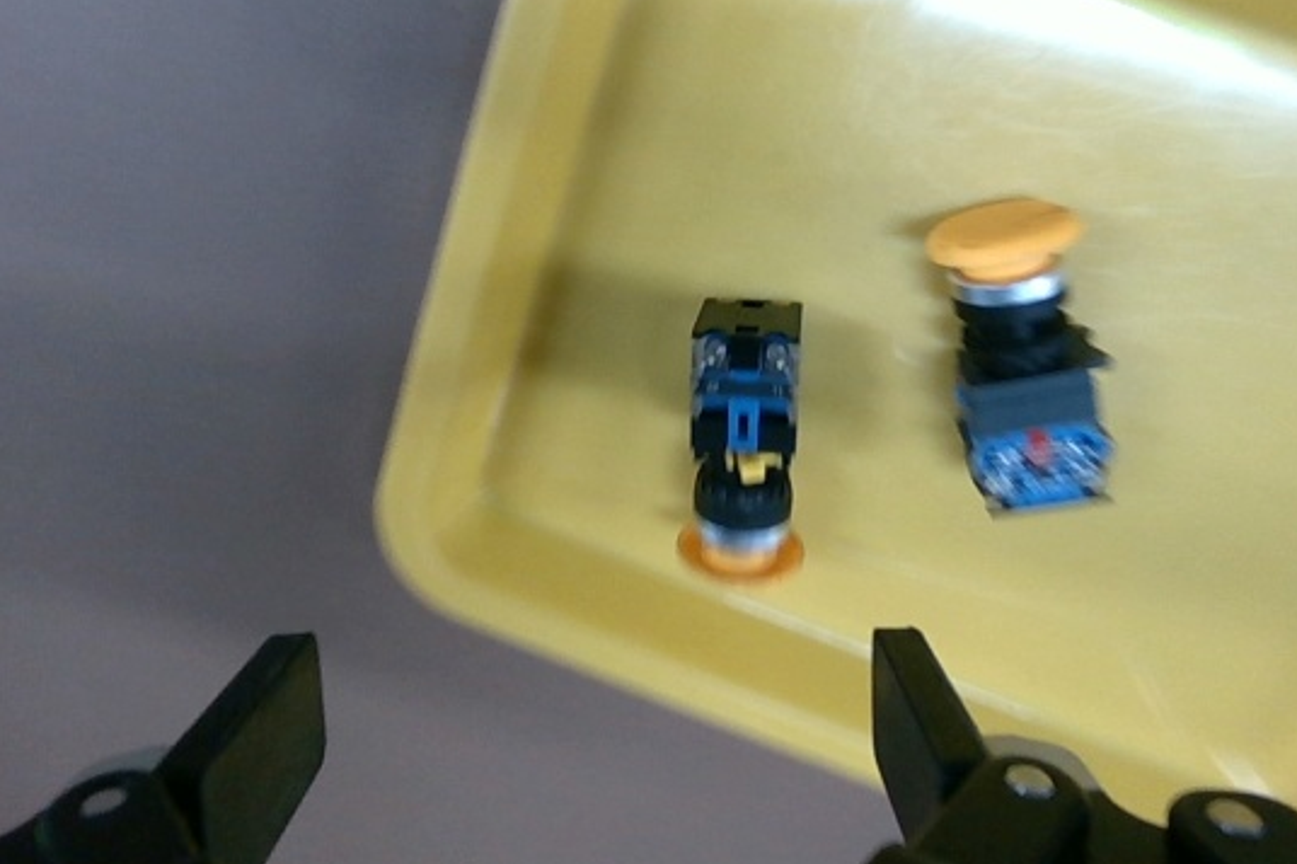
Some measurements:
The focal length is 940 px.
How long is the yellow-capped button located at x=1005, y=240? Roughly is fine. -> around 4 centimetres
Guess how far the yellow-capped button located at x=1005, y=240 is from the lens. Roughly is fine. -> around 24 centimetres
